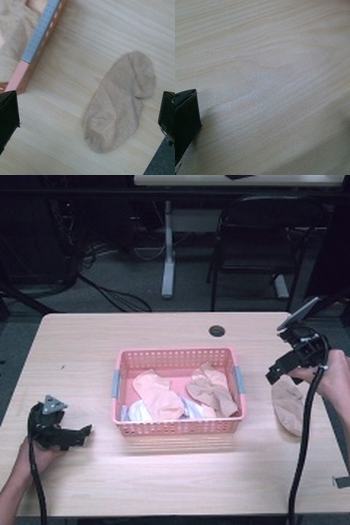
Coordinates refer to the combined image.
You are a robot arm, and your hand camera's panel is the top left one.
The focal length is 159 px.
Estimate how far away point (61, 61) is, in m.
0.257
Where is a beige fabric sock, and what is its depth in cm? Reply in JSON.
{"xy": [119, 101], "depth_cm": 25.5}
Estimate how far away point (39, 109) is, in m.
0.264
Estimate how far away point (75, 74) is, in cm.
25.7
